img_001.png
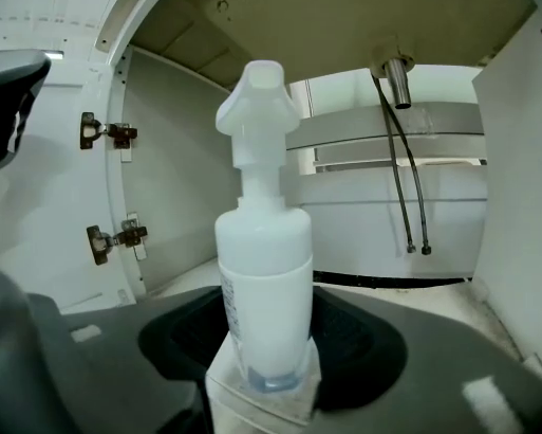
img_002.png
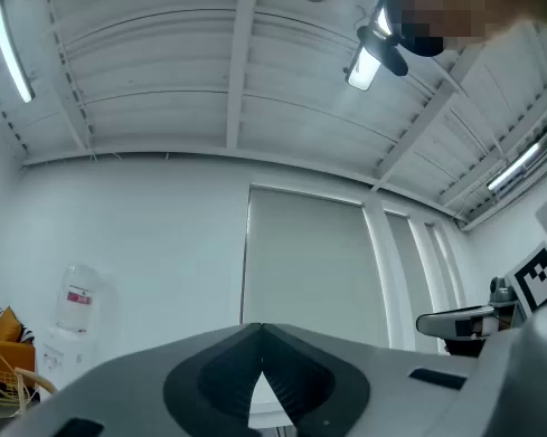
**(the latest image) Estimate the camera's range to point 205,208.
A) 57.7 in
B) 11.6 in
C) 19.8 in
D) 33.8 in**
A

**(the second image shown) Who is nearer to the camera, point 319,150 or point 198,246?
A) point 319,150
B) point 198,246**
B

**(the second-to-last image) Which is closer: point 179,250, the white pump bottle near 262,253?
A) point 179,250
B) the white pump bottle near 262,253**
B

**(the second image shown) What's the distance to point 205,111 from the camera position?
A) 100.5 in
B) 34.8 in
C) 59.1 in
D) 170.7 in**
C

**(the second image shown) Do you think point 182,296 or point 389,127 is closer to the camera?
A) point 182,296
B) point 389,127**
A

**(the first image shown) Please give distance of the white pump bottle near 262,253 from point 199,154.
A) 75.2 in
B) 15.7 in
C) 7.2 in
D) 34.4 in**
B

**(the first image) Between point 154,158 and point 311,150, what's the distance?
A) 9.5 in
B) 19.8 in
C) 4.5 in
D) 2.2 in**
B

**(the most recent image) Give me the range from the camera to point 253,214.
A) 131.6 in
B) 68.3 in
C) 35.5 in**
B

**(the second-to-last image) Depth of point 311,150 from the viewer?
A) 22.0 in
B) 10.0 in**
A

